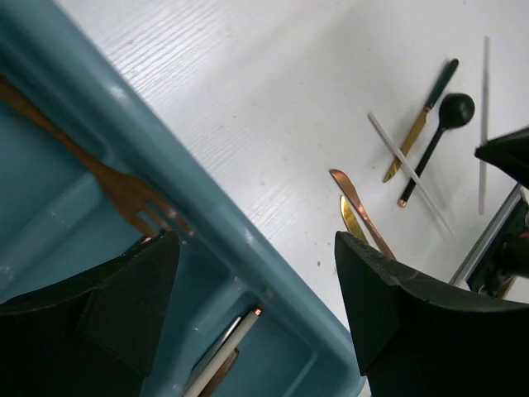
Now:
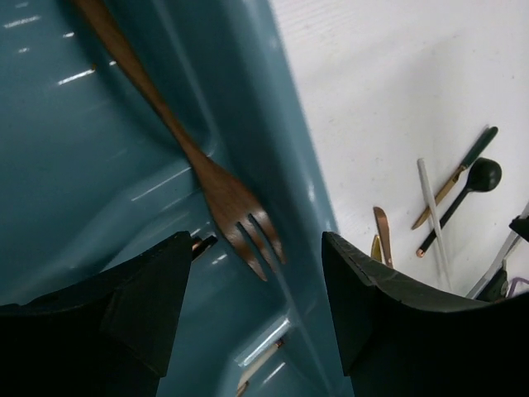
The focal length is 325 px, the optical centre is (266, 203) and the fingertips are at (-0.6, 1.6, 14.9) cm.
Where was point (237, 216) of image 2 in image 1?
[136, 206]
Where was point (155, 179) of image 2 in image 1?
[70, 191]
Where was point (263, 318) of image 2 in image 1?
[214, 288]
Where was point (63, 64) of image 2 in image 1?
out of view
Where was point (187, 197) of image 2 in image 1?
[98, 202]
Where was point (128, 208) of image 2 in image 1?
[49, 220]
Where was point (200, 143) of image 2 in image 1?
[99, 155]
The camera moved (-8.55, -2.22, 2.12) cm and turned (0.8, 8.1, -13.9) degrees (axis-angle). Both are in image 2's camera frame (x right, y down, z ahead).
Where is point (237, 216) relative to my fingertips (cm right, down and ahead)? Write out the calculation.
In image 1: (136, 206)
Lens distortion: small
Without the rotation = (136, 206) rotated by (-0.8, -8.1, 13.9) degrees = (82, 172)
Parallax in x = 82 - 237 = -155 px
Pixels from centre = 82 - 266 = -184 px
Depth = (focal length * move right - pixels from centre * move ahead) / parallax = (325 * (-8.55) - (-184) * 2.12) / (-155) = (-2778.75 - (-390.08)) / (-155) = -2388.67 / (-155) = 15.4 cm
Right of the camera = (x - centre x) * depth / focal length = (237 - 266) * 15.4 / 325 = -1.4 cm
Down from the camera = (y - centre y) * depth / focal length = (216 - 203) * 15.4 / 325 = 0.6 cm
From the fingertips = (right, down, depth) - fingertips = (-1.4, 0.6, 15.4) - (-0.6, 1.6, 14.9) = (-0.8, -1.0, 0.5) cm
Is that point where the fingertips would close? maybe
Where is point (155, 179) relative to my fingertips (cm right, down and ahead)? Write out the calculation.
In image 1: (70, 191)
Lens distortion: small
Without the rotation = (70, 191) rotated by (-0.8, -8.1, 13.9) degrees = (11, 137)
Parallax in x = 11 - 155 = -144 px
Pixels from centre = 11 - 266 = -255 px
Depth = (focal length * move right - pixels from centre * move ahead) / parallax = (325 * (-8.55) - (-255) * 2.12) / (-144) = (-2778.75 - (-540.6)) / (-144) = -2238.15 / (-144) = 15.5 cm
Right of the camera = (x - centre x) * depth / focal length = (155 - 266) * 15.5 / 325 = -5.3 cm
Down from the camera = (y - centre y) * depth / focal length = (179 - 203) * 15.5 / 325 = -1.1 cm
From the fingertips = (right, down, depth) - fingertips = (-5.3, -1.1, 15.5) - (-0.6, 1.6, 14.9) = (-4.7, -2.7, 0.6) cm
Is that point where the fingertips would close? no
